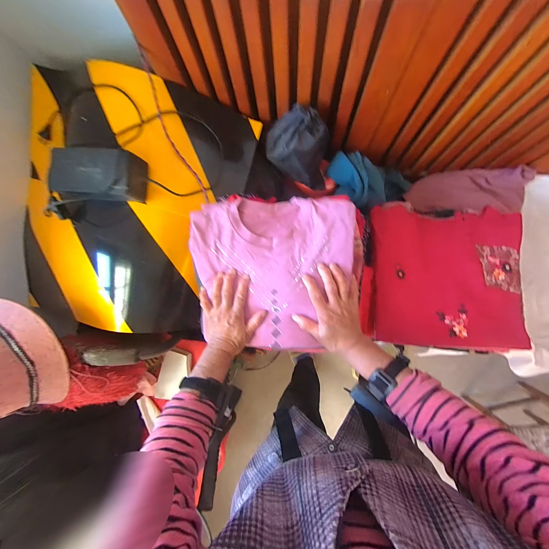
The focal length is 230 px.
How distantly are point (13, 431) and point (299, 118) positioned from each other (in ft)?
2.89

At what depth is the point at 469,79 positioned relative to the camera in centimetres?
42.9

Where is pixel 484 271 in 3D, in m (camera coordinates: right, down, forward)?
(0.458, -0.006, 0.510)

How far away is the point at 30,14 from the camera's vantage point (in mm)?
526

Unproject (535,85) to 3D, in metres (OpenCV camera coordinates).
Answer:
(0.475, -0.344, 0.425)

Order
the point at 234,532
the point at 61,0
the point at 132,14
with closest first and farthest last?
1. the point at 234,532
2. the point at 132,14
3. the point at 61,0

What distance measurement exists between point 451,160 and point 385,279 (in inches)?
16.58

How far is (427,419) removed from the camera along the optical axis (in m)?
0.31

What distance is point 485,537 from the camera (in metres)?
0.16

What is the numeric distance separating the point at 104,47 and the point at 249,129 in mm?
526

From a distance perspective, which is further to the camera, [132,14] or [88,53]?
[88,53]

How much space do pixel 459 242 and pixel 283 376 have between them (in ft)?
3.52

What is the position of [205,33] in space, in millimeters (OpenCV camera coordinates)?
(-120, -419, 405)

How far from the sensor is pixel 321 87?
1.535 ft

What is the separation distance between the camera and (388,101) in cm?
46.9

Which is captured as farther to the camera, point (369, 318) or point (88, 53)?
point (88, 53)

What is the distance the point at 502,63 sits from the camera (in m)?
0.40

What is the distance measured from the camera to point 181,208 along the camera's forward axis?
0.54m

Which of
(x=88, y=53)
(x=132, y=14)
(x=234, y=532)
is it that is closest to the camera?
(x=234, y=532)

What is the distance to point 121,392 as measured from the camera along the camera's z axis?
536mm

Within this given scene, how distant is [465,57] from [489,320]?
48.9 centimetres

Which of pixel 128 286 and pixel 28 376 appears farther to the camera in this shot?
pixel 128 286

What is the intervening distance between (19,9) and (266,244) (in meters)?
0.75
